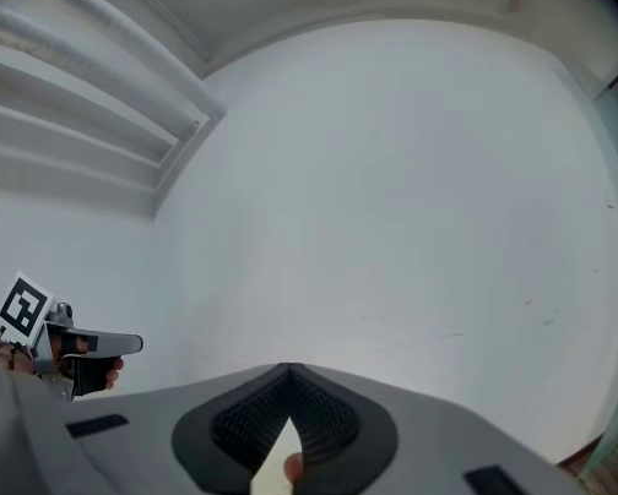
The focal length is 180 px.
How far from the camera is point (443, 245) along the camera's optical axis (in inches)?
18.94

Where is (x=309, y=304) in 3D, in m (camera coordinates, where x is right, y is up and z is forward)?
(0.004, -0.177, 0.559)

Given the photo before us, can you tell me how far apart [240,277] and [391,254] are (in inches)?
19.86

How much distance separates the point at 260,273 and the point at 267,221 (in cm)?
18.5

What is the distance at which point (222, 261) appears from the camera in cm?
66.2

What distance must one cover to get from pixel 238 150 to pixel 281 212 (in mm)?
369

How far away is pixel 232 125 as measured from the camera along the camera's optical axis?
2.445ft

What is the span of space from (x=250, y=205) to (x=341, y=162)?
34.9cm

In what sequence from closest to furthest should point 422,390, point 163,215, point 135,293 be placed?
point 422,390 → point 135,293 → point 163,215

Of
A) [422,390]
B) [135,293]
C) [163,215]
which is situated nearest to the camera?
[422,390]

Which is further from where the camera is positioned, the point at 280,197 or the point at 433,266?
the point at 280,197

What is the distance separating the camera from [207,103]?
26.86 inches

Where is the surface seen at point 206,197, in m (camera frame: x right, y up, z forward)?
(-0.437, 0.224, 0.726)

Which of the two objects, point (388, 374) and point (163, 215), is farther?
point (163, 215)

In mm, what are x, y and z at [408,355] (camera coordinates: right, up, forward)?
(301, -309, 461)

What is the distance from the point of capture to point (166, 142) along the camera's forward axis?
83.9 centimetres

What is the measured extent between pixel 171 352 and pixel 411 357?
3.438ft

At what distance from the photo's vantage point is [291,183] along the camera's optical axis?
2.054ft

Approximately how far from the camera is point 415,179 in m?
0.52

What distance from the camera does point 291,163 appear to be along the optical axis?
636mm

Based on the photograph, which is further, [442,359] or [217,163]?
[217,163]

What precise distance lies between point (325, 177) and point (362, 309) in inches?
16.90

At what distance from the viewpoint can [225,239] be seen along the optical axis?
2.205 feet
